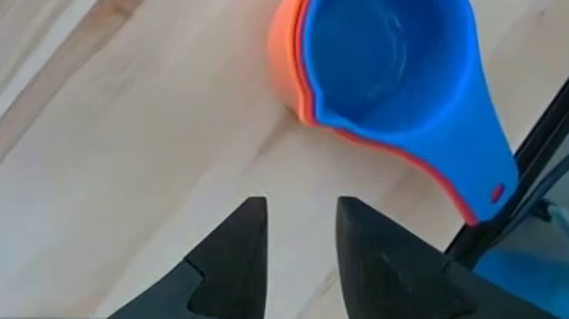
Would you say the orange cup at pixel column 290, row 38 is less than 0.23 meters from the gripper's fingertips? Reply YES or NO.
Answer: YES.
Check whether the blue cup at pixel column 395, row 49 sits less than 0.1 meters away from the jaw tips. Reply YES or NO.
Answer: NO.
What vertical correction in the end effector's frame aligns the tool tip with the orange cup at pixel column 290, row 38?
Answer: Up 0.025 meters.
